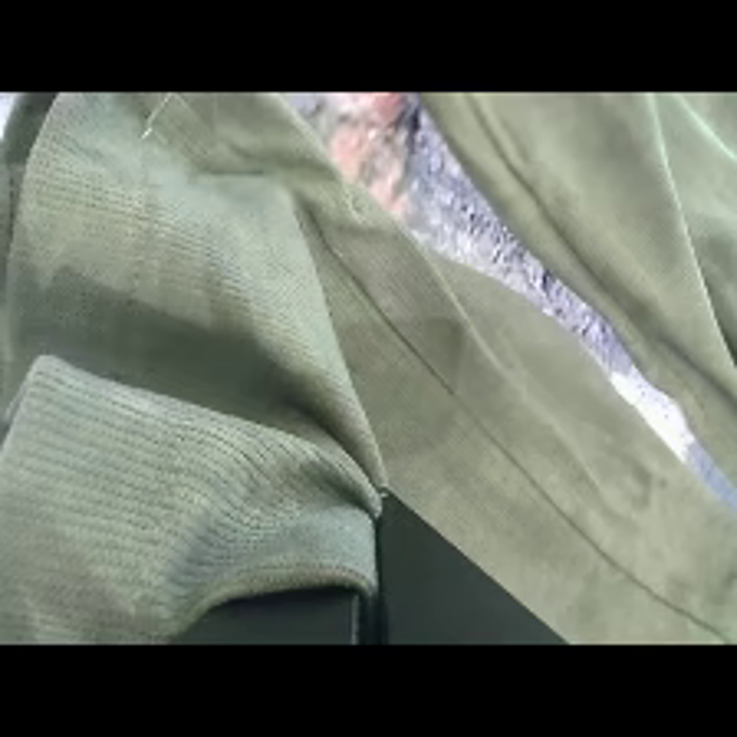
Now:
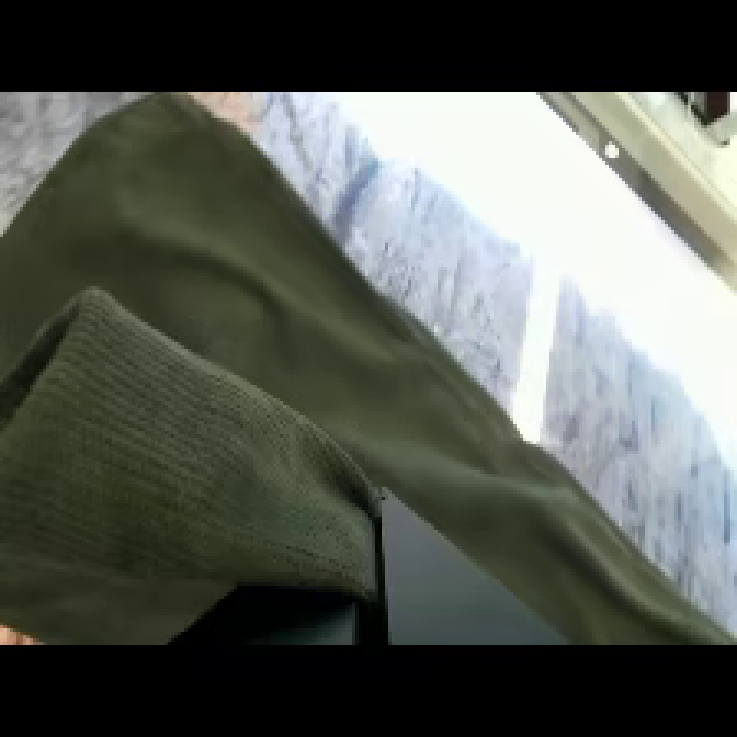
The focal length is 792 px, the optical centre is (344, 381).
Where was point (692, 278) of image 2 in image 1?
out of view
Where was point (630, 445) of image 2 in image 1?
out of view
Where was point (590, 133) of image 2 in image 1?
out of view
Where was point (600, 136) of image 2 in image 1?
out of view
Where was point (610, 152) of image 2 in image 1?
out of view
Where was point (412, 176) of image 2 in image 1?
out of view
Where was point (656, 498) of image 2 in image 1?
out of view
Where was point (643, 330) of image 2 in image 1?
out of view
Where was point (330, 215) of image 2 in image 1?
out of view
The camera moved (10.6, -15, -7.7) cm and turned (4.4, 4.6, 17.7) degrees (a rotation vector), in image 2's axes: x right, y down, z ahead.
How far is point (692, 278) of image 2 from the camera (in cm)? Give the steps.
Match in image 1: out of view, so can't triangulate
Depth by eye ≈ 81.4 cm
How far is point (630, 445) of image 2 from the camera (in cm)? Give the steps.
Match in image 1: out of view, so can't triangulate
Depth by eye ≈ 65.3 cm
